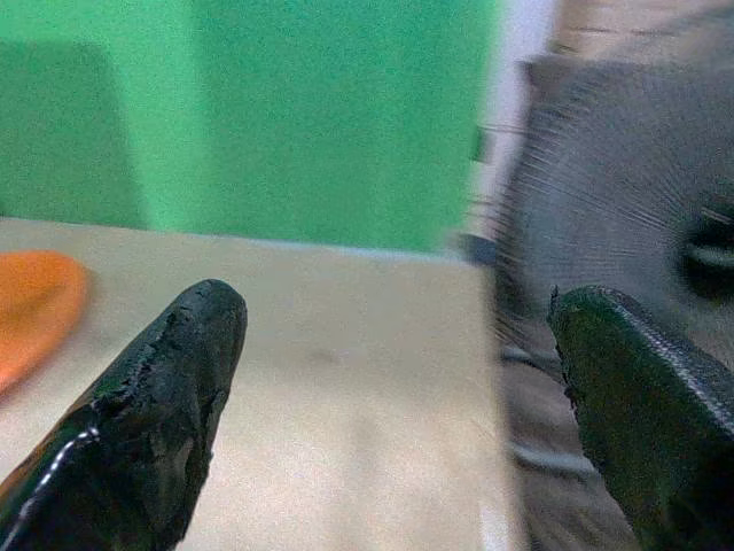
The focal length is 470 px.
The spot at 56,325 and the tabletop at pixel 334,366 are 211 mm apart.
The z-distance from the camera to the tabletop at pixel 334,366 is 323 mm.
The direct distance between the spot at 455,246 and the spot at 678,224 works out to 205 mm.
Given the spot at 455,246 and the spot at 321,405, the farther one from the lens is the spot at 455,246.
Going straight from the spot at 446,439 to the spot at 427,448 covers 13 mm.
Depth-wise, the spot at 555,266 exceeds the spot at 56,325 by 126 mm.
Of the spot at 446,439 and the spot at 678,224, the camera is closer to the spot at 446,439.
Measured from the camera, the spot at 427,448 is 258 mm away.
